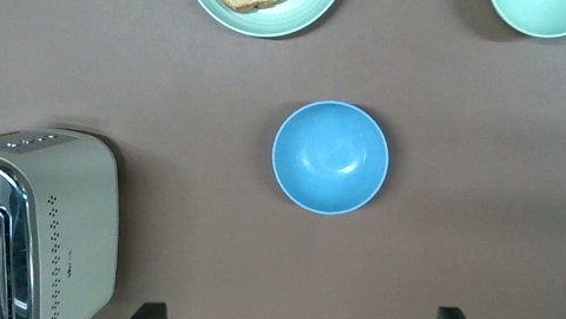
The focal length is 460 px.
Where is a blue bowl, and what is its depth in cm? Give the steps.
Pixel: (329, 147)
Edge pixels: (272, 157), (388, 157)
Apparent size = 388 − 272 = 116 px
Physical size ≈ 13.8 cm
Depth = focal length × physical size ÷ apparent size = 460 × 13.8 ÷ 116 = 54.7 cm
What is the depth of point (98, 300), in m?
0.58
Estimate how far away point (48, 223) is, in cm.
47.0
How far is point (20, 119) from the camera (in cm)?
61.0
